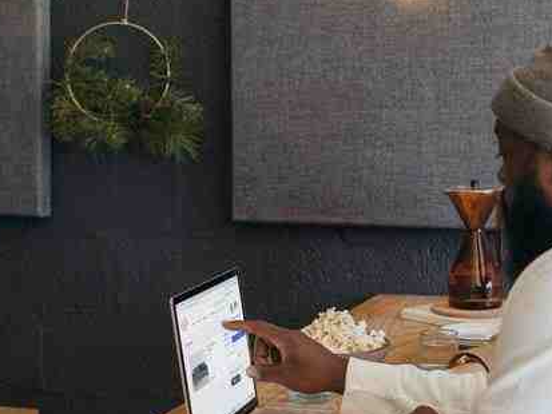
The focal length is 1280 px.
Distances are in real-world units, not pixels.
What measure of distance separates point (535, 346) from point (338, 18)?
6.99 ft

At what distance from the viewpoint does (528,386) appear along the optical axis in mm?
1281

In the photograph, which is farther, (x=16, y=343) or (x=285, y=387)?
(x=16, y=343)

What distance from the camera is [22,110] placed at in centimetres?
358

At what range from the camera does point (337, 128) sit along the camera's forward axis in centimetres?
333

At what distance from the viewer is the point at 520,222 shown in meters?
1.56

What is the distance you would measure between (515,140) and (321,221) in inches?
72.7

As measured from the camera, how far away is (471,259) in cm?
287

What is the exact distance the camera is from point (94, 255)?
11.9 feet

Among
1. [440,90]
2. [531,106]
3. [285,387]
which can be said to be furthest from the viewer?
[440,90]

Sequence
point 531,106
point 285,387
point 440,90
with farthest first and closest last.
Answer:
point 440,90, point 285,387, point 531,106

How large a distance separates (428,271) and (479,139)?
1.23 feet

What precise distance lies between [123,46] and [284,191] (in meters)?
0.62

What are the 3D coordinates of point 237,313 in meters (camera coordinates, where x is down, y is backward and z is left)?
(0.18, -2.16, 0.07)

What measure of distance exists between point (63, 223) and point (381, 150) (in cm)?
97

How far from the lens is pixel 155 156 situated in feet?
11.7

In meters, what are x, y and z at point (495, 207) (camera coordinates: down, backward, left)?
(0.00, -2.91, -0.50)

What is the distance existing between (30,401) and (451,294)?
56.4 inches

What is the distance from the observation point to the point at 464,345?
2.52 metres

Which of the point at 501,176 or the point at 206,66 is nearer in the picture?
the point at 501,176

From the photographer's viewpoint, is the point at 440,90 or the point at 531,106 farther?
the point at 440,90

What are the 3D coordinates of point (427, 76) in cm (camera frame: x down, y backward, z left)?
(-33, -326, -38)

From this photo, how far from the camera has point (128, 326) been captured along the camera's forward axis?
3.63 m
